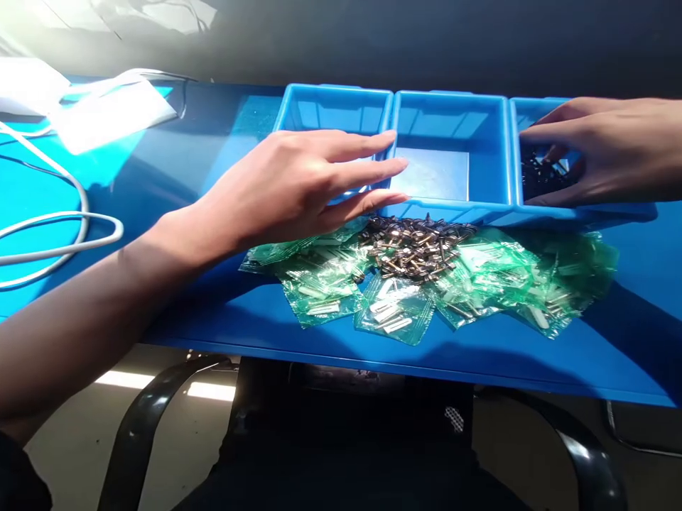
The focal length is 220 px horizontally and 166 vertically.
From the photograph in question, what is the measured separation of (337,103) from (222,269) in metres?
0.234

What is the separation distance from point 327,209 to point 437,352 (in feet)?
0.565

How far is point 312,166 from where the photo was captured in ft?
0.366

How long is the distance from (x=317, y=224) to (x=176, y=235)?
0.088 metres

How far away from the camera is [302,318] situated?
18.7cm

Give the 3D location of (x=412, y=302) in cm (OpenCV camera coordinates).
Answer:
(6.0, 5.3, 19.0)

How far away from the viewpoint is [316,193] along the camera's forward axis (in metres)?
0.119

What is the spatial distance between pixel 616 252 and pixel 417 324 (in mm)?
195

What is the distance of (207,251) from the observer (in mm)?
140

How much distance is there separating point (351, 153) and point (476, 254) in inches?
5.70

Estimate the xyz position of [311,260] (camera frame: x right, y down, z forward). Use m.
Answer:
(-0.025, 0.005, 0.193)

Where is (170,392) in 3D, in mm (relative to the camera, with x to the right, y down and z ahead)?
(-213, 227, 279)

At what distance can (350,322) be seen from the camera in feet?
0.620

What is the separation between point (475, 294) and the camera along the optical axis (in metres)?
0.189

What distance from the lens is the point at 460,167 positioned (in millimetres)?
236

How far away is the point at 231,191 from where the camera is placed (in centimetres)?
13.1

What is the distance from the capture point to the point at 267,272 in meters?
0.200
